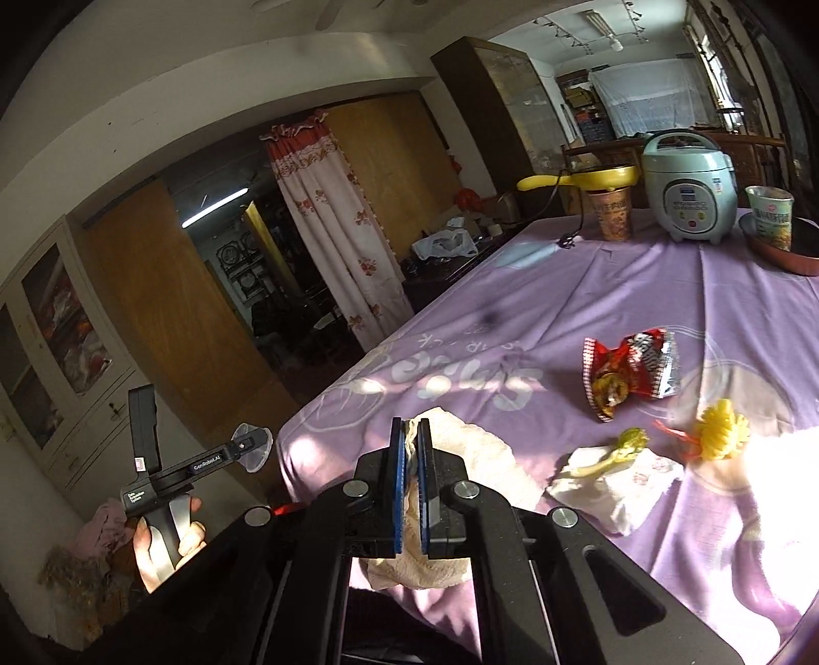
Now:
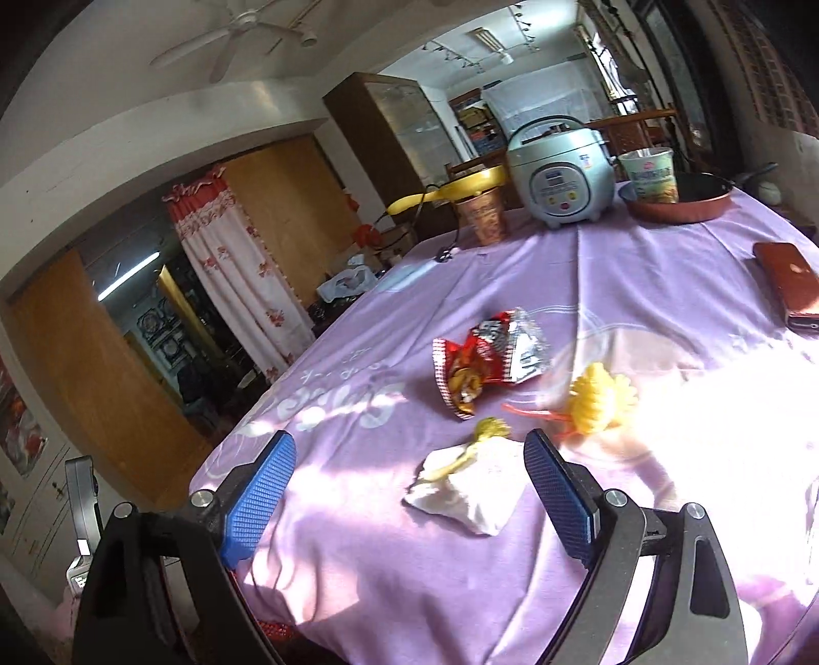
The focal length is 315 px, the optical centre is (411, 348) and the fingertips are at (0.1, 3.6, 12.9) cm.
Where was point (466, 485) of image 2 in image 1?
[621, 489]
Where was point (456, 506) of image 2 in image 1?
[598, 505]
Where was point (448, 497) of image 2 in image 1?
[593, 495]
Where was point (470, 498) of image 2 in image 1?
[621, 501]
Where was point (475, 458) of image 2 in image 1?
[626, 464]
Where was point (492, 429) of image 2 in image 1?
[636, 439]
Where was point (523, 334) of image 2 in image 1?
[671, 355]
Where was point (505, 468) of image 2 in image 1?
[650, 478]
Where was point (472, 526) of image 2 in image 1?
[609, 525]
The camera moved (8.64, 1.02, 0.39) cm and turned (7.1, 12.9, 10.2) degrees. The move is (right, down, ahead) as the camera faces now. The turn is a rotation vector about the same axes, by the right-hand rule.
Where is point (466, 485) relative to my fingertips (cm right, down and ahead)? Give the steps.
Same point in image 1: (621, 489)
Lens distortion: too large to triangulate
Depth by eye ≈ 17.9 cm
Right of the camera ≈ 3.4 cm
Down from the camera ≈ 8.5 cm
Offset = (right, down, depth) − fingertips = (3.4, 8.5, 17.9) − (0.1, 3.6, 12.9) = (3.3, 4.9, 5.0) cm
If I closed now, would that point be between the fingertips? no
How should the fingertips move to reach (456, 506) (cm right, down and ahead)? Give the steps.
Same point in image 1: (598, 505)
Lens distortion: too large to triangulate
Depth by eye ≈ 19.0 cm
Right of the camera ≈ 3.0 cm
Down from the camera ≈ 10.6 cm
Offset = (right, down, depth) − fingertips = (3.0, 10.6, 19.0) − (0.1, 3.6, 12.9) = (2.9, 7.0, 6.1) cm
If I closed now, would that point be between the fingertips? no
